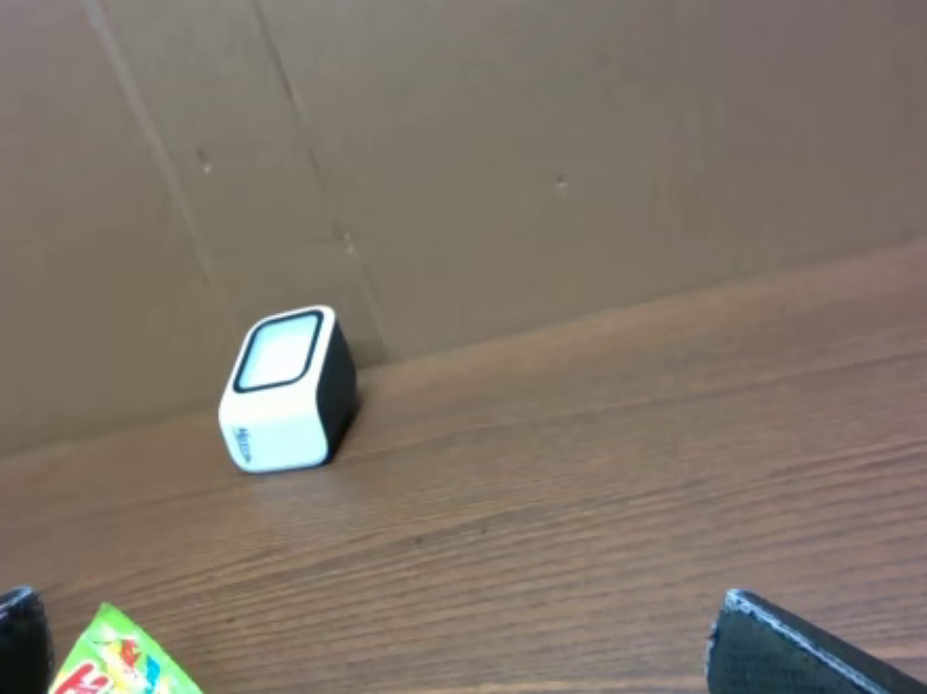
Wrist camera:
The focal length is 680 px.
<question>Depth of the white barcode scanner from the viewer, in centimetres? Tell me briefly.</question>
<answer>The white barcode scanner is at a depth of 51.6 cm.</answer>
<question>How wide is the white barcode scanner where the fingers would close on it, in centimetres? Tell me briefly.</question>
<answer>The white barcode scanner measures 11.0 cm across.</answer>
